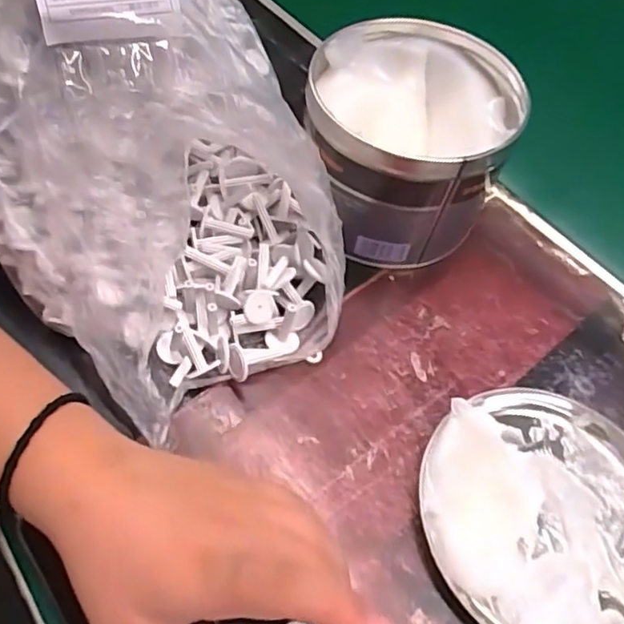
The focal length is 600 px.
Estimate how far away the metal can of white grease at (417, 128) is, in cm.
39.1
